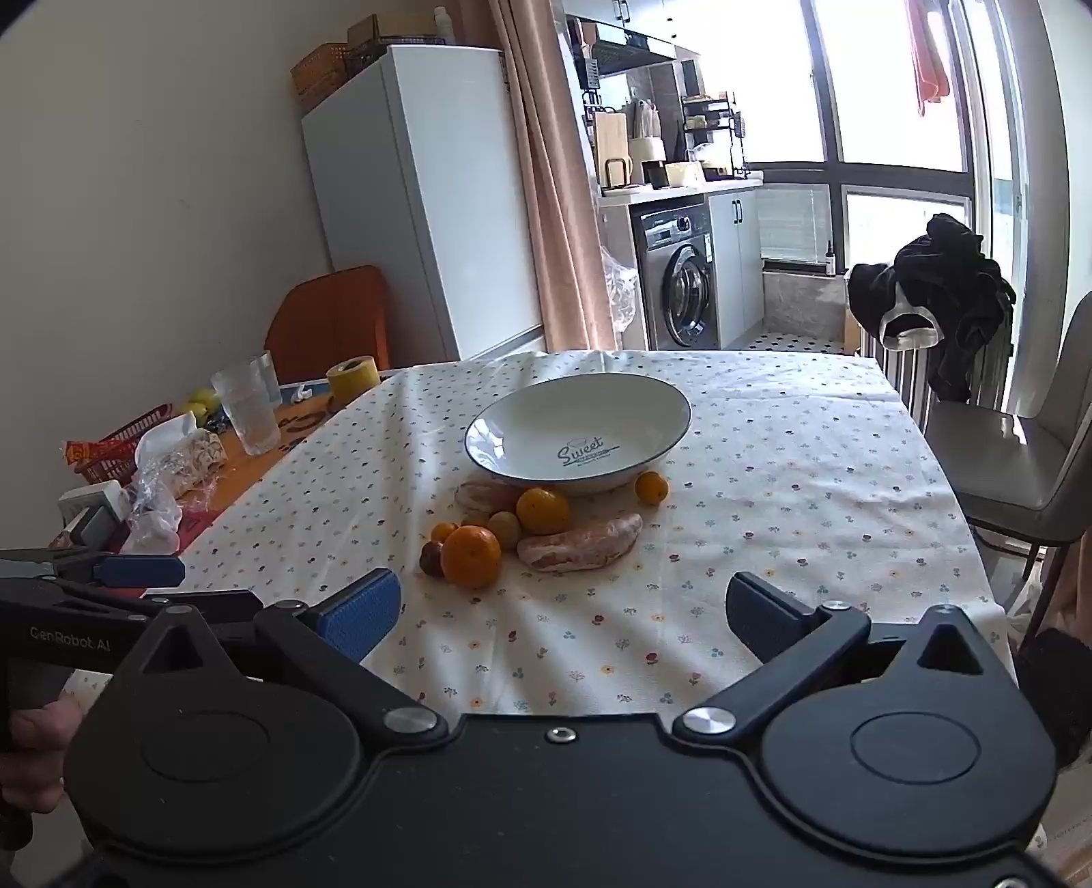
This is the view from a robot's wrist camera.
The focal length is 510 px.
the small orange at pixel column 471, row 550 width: 0.041 m
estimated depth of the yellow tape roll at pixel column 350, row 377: 0.714 m
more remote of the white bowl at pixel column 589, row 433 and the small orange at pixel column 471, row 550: the white bowl
